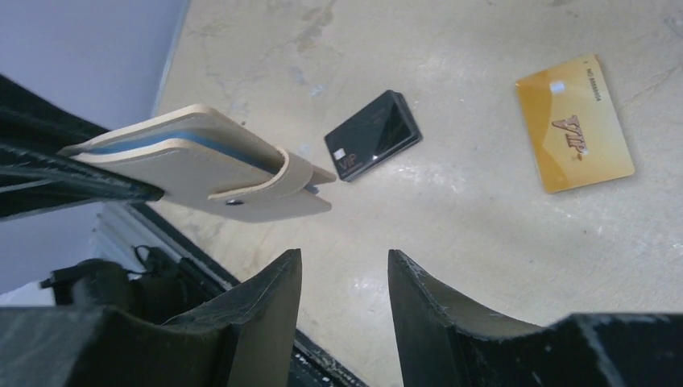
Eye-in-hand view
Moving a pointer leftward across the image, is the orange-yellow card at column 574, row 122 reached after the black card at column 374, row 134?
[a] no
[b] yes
[a]
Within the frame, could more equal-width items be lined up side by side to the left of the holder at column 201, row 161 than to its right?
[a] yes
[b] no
[b]
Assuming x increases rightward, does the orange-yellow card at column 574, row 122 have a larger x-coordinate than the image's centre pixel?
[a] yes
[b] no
[a]
